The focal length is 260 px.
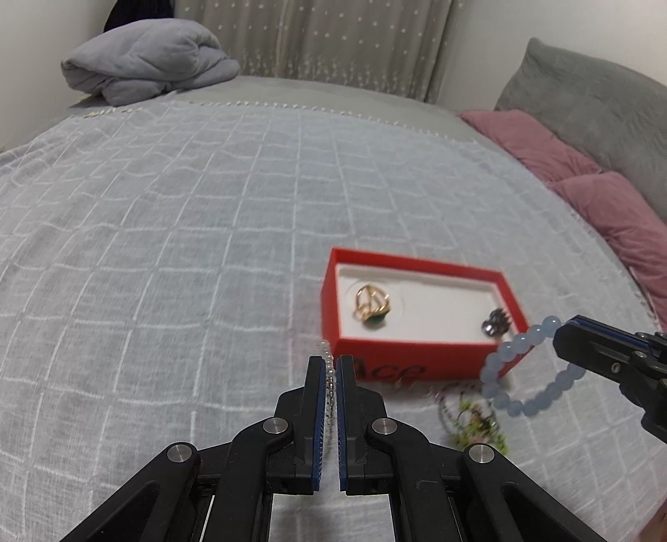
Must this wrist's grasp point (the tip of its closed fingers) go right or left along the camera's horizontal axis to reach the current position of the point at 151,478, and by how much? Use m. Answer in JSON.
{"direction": "left", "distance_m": 0.045}

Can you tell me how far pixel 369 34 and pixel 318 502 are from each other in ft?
6.981

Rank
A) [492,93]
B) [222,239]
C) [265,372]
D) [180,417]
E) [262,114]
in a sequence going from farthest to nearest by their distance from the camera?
[492,93] > [262,114] > [222,239] > [265,372] > [180,417]

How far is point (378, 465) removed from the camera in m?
0.064

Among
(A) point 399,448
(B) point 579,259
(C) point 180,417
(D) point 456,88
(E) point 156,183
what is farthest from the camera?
(D) point 456,88

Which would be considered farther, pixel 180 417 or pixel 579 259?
pixel 579 259

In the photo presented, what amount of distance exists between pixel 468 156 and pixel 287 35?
162.9cm

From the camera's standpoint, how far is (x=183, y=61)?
0.671m

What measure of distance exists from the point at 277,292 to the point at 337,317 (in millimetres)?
84

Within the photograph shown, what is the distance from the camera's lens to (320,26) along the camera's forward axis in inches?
55.14

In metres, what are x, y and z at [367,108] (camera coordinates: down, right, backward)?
(-0.564, 0.116, -0.863)

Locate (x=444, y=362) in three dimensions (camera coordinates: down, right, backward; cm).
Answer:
(6.7, 8.9, -21.7)

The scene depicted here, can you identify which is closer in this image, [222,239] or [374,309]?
[374,309]

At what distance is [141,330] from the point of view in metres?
0.203

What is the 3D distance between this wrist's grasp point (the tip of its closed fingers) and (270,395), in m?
0.092

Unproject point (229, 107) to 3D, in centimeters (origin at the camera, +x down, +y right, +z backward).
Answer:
(-45.2, -27.2, -65.6)

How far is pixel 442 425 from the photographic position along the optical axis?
0.200 m

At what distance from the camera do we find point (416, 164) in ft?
1.879

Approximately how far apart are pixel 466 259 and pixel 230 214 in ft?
1.001

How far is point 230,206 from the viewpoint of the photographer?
13.44 inches

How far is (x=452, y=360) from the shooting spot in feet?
0.708

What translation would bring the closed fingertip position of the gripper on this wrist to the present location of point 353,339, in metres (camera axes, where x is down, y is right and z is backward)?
(0.005, 0.014, -0.058)

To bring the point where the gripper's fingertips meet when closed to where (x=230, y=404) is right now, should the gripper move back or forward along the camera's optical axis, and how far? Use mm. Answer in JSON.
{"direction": "forward", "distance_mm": 52}

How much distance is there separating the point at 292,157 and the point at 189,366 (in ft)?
1.285

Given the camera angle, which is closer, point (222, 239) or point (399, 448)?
point (399, 448)

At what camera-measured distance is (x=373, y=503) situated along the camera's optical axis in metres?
0.151

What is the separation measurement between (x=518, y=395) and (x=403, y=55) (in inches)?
78.65
